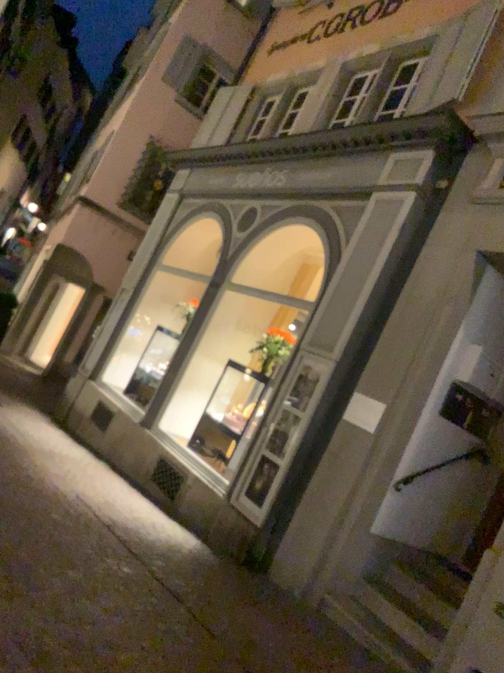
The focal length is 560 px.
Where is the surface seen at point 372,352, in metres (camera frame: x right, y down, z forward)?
(1.07, 0.20, 4.99)

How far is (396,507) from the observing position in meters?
4.71

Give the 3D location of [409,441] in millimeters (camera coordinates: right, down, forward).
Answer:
(1296, 919, 4629)

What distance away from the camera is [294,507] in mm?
4918

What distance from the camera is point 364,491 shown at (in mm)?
4492

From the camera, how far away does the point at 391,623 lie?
162 inches

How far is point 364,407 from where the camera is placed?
473cm

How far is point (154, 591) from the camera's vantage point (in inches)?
138

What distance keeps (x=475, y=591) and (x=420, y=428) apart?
1.43 metres

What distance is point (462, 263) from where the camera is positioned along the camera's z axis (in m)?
4.57

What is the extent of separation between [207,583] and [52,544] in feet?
3.82

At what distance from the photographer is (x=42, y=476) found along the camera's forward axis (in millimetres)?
4949

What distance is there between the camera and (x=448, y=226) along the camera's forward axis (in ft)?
15.8

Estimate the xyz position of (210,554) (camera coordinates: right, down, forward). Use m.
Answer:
(-0.36, 1.97, 4.95)

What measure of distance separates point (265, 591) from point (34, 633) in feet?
7.91

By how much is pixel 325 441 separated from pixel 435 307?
148cm
